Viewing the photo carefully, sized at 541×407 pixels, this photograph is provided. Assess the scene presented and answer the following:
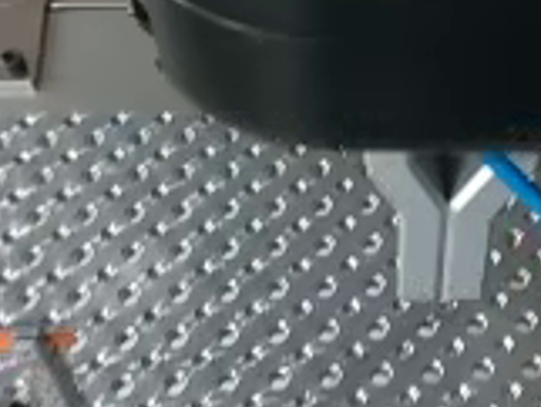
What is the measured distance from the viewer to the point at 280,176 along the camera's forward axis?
44.8 centimetres

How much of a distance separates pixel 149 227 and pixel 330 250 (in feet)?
0.253

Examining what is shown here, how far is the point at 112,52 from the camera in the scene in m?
0.492

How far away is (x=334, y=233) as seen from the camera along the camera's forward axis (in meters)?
0.430

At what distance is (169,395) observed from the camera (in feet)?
1.295

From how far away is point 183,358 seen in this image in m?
0.402

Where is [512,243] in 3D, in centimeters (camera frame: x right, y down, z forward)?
(10.3, 1.7, 42.8)

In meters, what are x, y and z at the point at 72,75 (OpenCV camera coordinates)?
(-0.091, -0.059, 0.485)

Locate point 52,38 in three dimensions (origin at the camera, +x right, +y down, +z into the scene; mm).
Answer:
(-103, -78, 498)

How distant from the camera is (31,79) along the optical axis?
479 millimetres

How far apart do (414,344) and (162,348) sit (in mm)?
99

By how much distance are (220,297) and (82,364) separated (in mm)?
59

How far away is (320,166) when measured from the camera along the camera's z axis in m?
0.452

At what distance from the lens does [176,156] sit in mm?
456

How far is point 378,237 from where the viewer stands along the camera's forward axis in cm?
42.8

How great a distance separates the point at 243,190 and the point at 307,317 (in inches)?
2.69

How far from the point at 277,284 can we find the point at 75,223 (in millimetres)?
90

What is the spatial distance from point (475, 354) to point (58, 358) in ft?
0.667
